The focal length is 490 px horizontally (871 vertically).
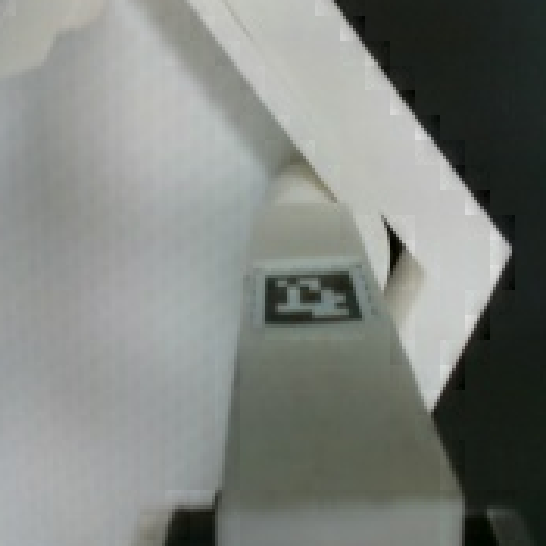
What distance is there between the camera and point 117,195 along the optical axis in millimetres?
195

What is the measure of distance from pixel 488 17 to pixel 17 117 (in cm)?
17.7

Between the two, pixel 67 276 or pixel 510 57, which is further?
pixel 67 276

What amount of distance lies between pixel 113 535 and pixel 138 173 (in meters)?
0.092

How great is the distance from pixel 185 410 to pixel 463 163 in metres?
0.125

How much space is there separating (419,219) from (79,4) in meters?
0.120

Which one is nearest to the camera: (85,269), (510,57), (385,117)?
(385,117)

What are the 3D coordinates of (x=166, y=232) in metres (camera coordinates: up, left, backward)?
(0.009, 0.042, -0.196)

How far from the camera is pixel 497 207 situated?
18.9 cm

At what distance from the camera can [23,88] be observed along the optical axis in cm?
19.2

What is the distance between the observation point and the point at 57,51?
0.188m

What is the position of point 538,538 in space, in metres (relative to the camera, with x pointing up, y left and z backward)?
(-0.066, -0.116, -0.212)

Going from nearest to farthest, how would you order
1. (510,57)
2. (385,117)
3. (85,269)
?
(385,117), (510,57), (85,269)

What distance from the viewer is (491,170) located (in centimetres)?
18.6

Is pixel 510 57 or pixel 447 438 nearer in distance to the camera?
pixel 510 57

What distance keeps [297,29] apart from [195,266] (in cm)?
7.1

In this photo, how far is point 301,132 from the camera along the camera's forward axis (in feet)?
0.529

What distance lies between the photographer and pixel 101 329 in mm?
204

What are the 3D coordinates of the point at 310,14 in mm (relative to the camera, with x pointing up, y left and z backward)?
(46, -12, -155)

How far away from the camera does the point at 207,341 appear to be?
202mm

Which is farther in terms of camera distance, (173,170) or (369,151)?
(173,170)

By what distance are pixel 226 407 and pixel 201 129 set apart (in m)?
0.065

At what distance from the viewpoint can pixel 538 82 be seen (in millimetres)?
180
